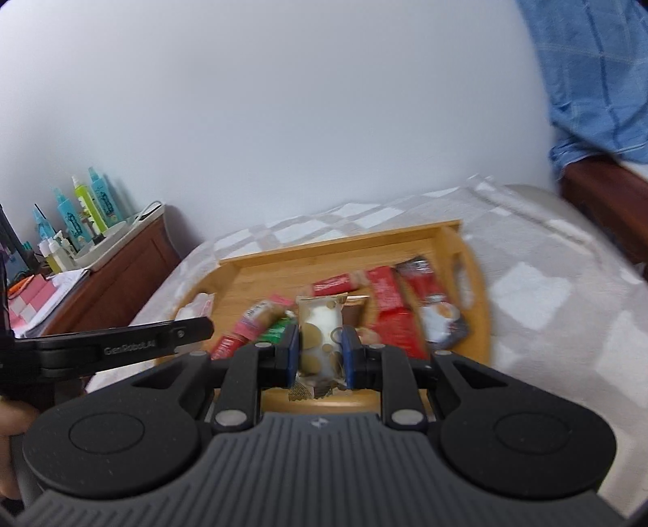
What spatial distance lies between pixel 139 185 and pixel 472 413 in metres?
0.908

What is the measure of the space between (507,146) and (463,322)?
0.494 meters

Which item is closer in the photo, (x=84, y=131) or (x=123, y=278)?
(x=123, y=278)

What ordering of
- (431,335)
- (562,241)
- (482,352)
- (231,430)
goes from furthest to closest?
(562,241) → (431,335) → (482,352) → (231,430)

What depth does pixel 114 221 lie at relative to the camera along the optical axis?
2.325 ft

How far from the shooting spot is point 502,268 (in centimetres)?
30.8

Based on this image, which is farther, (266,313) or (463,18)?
(463,18)

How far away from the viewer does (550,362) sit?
0.625 ft

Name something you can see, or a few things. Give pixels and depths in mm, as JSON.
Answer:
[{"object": "tray", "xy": [259, 279], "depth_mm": 431}]

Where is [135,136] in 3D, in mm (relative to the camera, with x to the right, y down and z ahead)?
(-493, -325, 648)

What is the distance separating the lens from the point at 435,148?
0.562 meters

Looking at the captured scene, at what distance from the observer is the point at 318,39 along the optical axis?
0.475 meters

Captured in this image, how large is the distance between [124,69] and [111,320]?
0.619 meters

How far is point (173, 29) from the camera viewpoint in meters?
0.478

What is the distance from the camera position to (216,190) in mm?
706

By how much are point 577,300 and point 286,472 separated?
1.075ft

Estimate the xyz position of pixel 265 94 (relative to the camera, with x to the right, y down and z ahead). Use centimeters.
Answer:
(-11.5, -34.2, 55.8)

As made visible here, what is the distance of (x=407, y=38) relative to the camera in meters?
0.445
